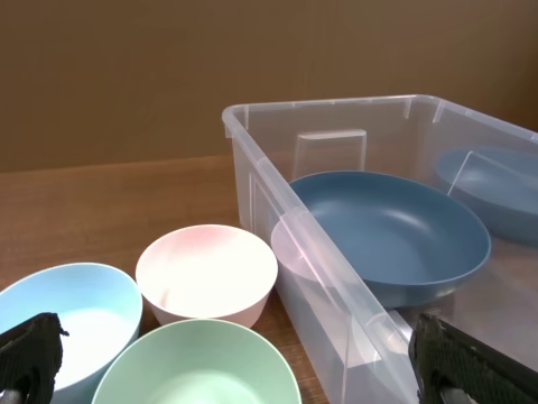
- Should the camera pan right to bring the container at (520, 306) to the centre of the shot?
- Yes.
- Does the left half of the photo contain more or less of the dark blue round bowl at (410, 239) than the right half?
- Less.
